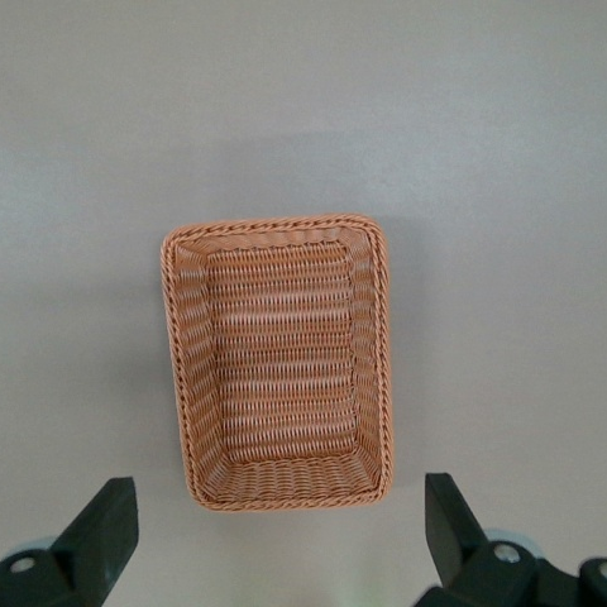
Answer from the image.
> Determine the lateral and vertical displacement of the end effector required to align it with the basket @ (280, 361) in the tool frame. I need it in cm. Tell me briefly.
Go 2.7 cm to the left and 5.9 cm down.
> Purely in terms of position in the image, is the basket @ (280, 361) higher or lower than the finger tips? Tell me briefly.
In the image, the basket @ (280, 361) appears higher than the finger tips.
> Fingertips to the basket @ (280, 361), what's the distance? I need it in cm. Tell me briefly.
About 44.0 cm from the basket.
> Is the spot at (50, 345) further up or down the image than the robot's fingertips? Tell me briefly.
In the image, the spot at (50, 345) appears further up.
